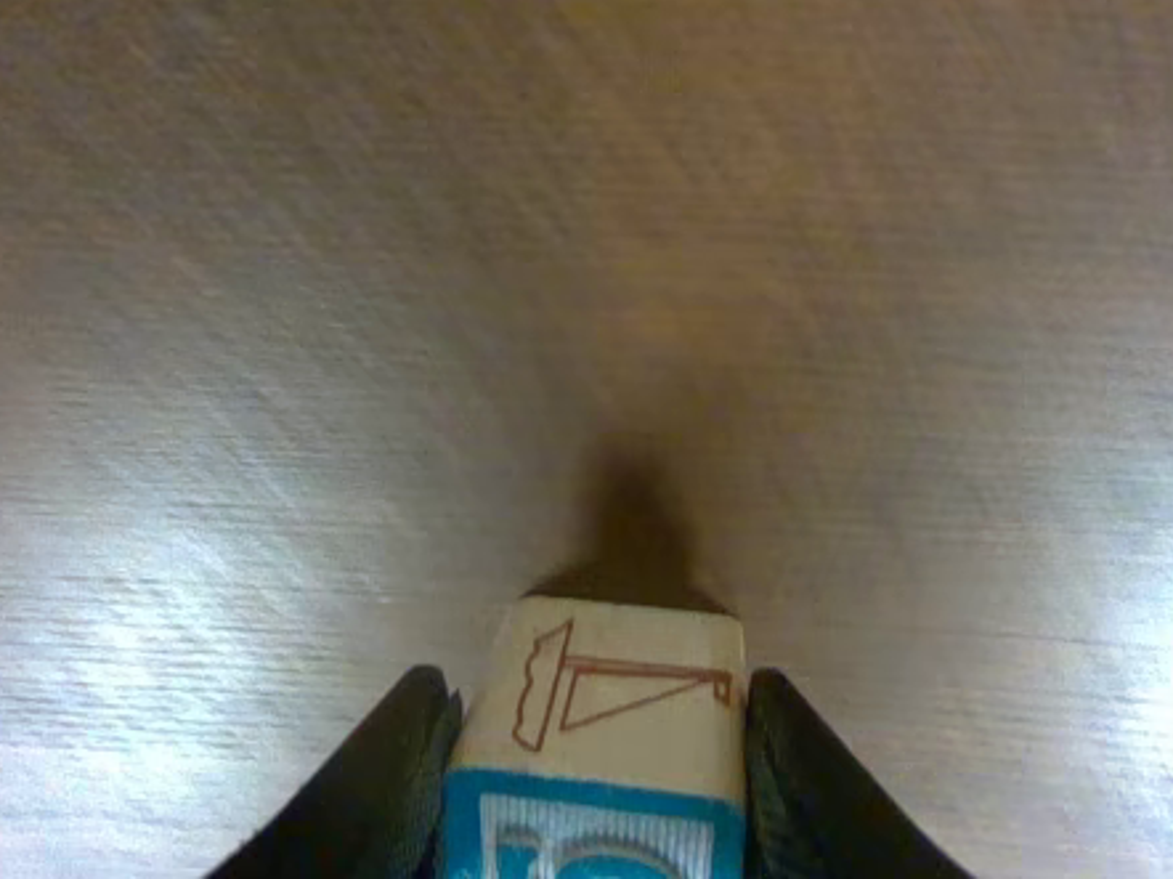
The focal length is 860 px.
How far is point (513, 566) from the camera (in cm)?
11.2
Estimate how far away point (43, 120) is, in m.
0.103
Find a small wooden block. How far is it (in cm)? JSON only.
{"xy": [593, 784], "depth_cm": 8.1}
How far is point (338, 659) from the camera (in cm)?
12.1
